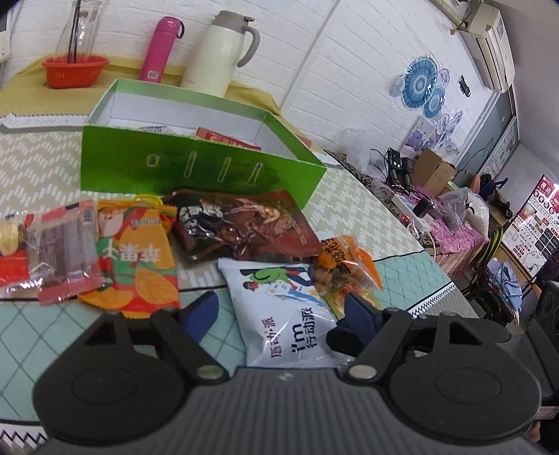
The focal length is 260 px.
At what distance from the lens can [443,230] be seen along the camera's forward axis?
1054 millimetres

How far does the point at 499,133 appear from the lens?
2060mm

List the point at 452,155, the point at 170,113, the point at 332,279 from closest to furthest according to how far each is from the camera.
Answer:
the point at 332,279 < the point at 170,113 < the point at 452,155

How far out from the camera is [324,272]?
0.227 m

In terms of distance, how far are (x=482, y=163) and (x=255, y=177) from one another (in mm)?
3144

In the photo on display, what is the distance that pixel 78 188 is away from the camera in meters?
0.193

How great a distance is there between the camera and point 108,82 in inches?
17.62

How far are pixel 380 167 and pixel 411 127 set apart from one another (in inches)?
18.66

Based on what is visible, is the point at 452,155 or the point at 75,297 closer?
the point at 75,297

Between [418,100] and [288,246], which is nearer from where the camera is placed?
[288,246]

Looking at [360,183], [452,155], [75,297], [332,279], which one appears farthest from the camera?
[452,155]

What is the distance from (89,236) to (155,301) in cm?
7.1

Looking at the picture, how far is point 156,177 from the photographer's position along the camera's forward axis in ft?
0.743

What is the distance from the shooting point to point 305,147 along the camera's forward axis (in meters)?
0.356

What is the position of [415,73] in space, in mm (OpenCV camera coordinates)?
(635, -795, 1006)

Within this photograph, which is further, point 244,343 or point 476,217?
point 476,217

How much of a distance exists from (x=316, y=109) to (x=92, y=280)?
3.227 feet

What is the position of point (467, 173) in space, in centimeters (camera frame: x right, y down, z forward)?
(189.7, -63.2, 222.2)

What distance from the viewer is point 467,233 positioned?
1.344 meters

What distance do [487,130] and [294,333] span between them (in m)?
2.771

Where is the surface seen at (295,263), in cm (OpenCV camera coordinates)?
(0.7, 2.6, 22.5)

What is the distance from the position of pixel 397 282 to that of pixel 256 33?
0.635 metres

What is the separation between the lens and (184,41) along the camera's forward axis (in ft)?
1.763
